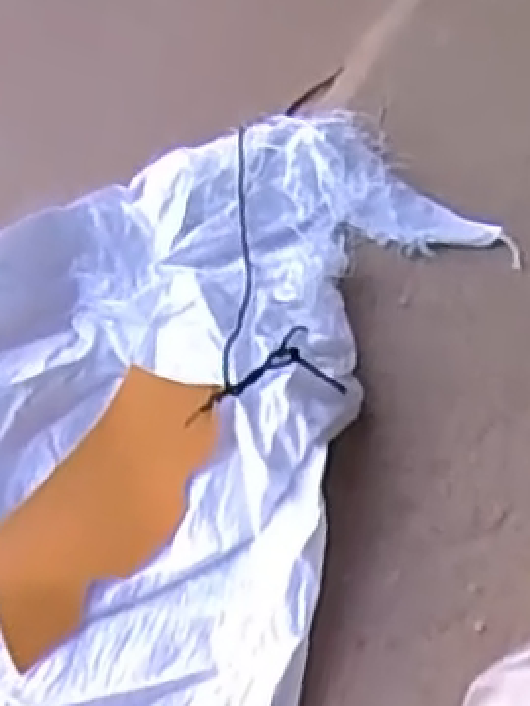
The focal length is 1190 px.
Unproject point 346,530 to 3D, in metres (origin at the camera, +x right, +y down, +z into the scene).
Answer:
(0.060, 0.132, 0.898)

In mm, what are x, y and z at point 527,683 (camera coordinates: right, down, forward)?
(154, 195, 716)

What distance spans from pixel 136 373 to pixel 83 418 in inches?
2.46

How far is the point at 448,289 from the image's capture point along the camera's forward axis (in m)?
1.037

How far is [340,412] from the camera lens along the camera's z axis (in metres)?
0.904

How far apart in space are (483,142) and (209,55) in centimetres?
33.2

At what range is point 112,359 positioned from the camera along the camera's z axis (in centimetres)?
97.6

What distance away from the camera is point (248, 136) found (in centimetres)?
113.7

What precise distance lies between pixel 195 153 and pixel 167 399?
0.970ft

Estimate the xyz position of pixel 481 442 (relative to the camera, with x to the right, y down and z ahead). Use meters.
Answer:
(0.170, 0.070, 0.948)

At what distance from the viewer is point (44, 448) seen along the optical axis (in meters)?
0.945

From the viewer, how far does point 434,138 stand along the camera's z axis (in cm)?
116.3

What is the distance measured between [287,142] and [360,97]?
136 millimetres

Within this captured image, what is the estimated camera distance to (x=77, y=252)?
106.3cm

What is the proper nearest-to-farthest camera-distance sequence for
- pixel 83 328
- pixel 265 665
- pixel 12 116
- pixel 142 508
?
pixel 265 665 < pixel 142 508 < pixel 83 328 < pixel 12 116

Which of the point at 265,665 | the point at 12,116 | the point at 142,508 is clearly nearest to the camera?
the point at 265,665

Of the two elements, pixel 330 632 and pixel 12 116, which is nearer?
pixel 330 632

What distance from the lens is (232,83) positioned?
4.213 feet

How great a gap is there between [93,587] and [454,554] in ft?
0.872

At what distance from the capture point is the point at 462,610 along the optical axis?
2.832ft

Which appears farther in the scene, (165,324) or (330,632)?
(165,324)

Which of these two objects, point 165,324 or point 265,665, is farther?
point 165,324

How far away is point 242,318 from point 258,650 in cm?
26.3
